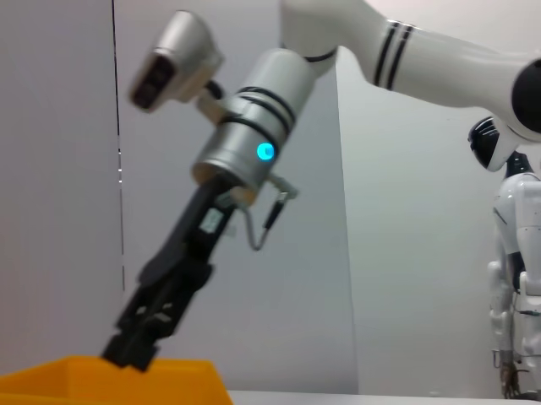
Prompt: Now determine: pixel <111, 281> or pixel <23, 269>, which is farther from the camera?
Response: Pixel <111, 281> is deeper.

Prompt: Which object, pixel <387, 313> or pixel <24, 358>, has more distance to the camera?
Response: I think pixel <387, 313>.

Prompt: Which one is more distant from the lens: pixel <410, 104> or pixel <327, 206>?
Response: pixel <410, 104>

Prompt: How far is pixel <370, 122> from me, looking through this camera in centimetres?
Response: I'd say 253.8 cm.

